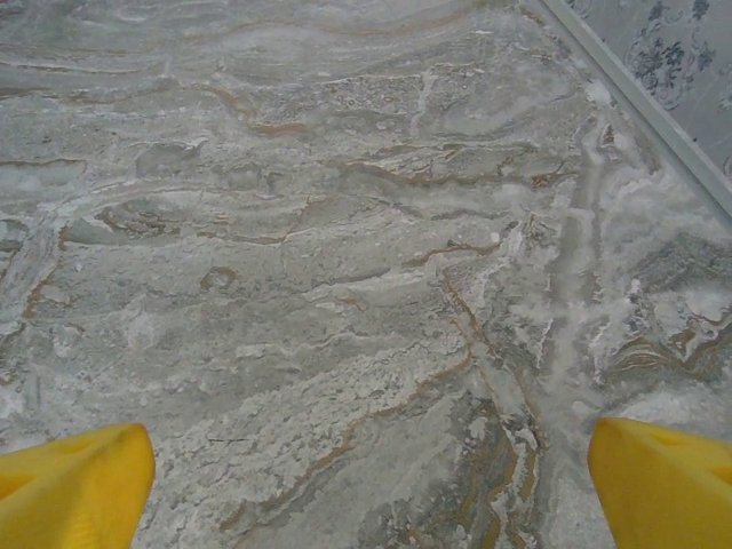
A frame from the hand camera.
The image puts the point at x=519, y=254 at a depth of 19.9 centimetres.
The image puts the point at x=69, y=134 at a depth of 22.8 centimetres.
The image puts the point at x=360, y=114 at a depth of 24.1 centimetres.
